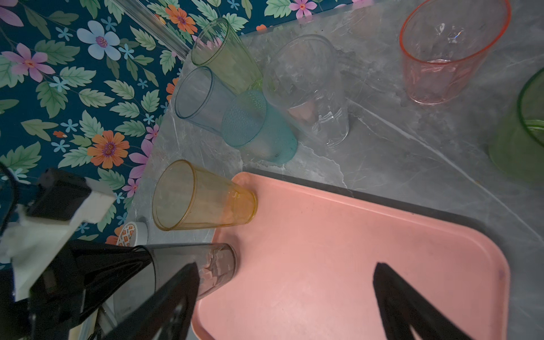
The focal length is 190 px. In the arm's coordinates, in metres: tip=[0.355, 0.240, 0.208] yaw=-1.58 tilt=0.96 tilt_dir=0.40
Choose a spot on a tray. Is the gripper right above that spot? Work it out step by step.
Tray: pixel (353, 250)
Spot straight below the gripper: (354, 256)
Error right in the image ~ 0.000 m
Error up in the image ~ 0.006 m
Image right, in the arm's axes = (cos(yaw), sin(yaw)) = (cos(-1.58), sin(-1.58)) = (-0.009, -1.000)
Image up, in the arm's axes = (-sin(yaw), cos(yaw)) = (1.000, -0.009)
Move = error right * image right + error up * image up = 0.000 * (-0.009, -1.000) + 0.006 * (1.000, -0.009) = (0.006, 0.000) m
Goal = tip + move = (0.355, 0.240) + (0.006, 0.000) = (0.361, 0.240) m
Length of the move = sqrt(0.006**2 + 0.000**2) = 0.006 m
Lined up (within 0.02 m)? 0.006 < 0.02, so yes
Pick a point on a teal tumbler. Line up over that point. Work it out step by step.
Teal tumbler: pixel (258, 129)
Spot straight below the gripper: (354, 256)
Error right in the image ~ -0.072 m
Error up in the image ~ 0.136 m
Image right, in the arm's axes = (cos(yaw), sin(yaw)) = (cos(-1.58), sin(-1.58)) = (-0.009, -1.000)
Image up, in the arm's axes = (-sin(yaw), cos(yaw)) = (1.000, -0.009)
Move = error right * image right + error up * image up = -0.072 * (-0.009, -1.000) + 0.136 * (1.000, -0.009) = (0.137, 0.071) m
Goal = tip + move = (0.355, 0.240) + (0.137, 0.071) = (0.492, 0.311) m
Length of the move = sqrt(0.137**2 + 0.071**2) = 0.154 m
Lined up already (within 0.02 m)? 0.154 >= 0.02, so no
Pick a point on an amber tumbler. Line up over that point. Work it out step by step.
Amber tumbler: pixel (206, 200)
Spot straight below the gripper: (354, 256)
Error right in the image ~ -0.145 m
Error up in the image ~ 0.061 m
Image right, in the arm's axes = (cos(yaw), sin(yaw)) = (cos(-1.58), sin(-1.58)) = (-0.009, -1.000)
Image up, in the arm's axes = (-sin(yaw), cos(yaw)) = (1.000, -0.009)
Move = error right * image right + error up * image up = -0.145 * (-0.009, -1.000) + 0.061 * (1.000, -0.009) = (0.062, 0.144) m
Goal = tip + move = (0.355, 0.240) + (0.062, 0.144) = (0.417, 0.384) m
Length of the move = sqrt(0.062**2 + 0.144**2) = 0.157 m
Lined up already (within 0.02 m)? 0.157 >= 0.02, so no
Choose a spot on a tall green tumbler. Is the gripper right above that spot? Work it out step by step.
Tall green tumbler: pixel (224, 53)
Spot straight below the gripper: (354, 256)
Error right in the image ~ -0.129 m
Error up in the image ~ 0.268 m
Image right, in the arm's axes = (cos(yaw), sin(yaw)) = (cos(-1.58), sin(-1.58)) = (-0.009, -1.000)
Image up, in the arm's axes = (-sin(yaw), cos(yaw)) = (1.000, -0.009)
Move = error right * image right + error up * image up = -0.129 * (-0.009, -1.000) + 0.268 * (1.000, -0.009) = (0.269, 0.127) m
Goal = tip + move = (0.355, 0.240) + (0.269, 0.127) = (0.624, 0.367) m
Length of the move = sqrt(0.269**2 + 0.127**2) = 0.297 m
Lined up (within 0.02 m)? 0.297 >= 0.02, so no
